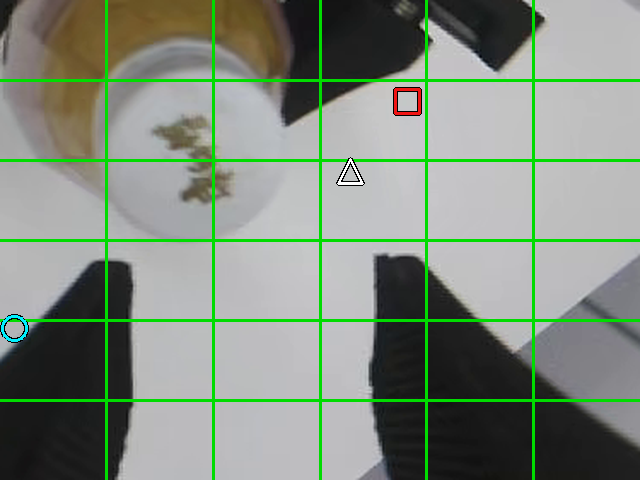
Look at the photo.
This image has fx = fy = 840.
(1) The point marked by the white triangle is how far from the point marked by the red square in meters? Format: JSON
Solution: {"value_m": 0.048}
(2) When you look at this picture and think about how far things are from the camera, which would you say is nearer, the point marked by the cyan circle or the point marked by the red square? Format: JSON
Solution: {"value": "point marked by the cyan circle"}
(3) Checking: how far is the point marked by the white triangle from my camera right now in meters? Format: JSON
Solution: {"value_m": 0.445}
